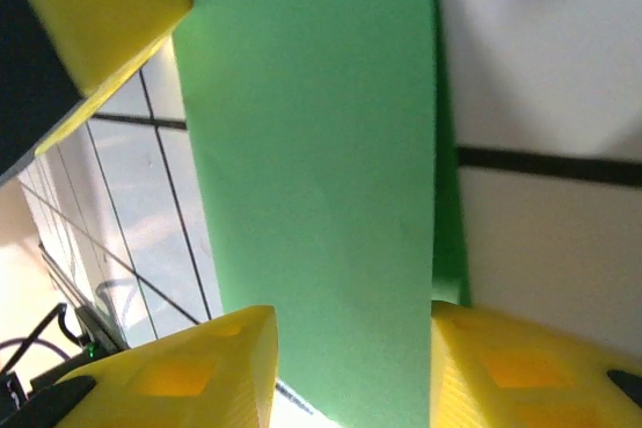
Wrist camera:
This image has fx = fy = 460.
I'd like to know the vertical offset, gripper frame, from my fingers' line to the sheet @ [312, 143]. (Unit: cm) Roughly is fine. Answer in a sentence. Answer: Moving 3 cm up aligns it.
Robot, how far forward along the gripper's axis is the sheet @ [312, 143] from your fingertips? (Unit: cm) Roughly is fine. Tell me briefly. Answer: Something like 3 cm.
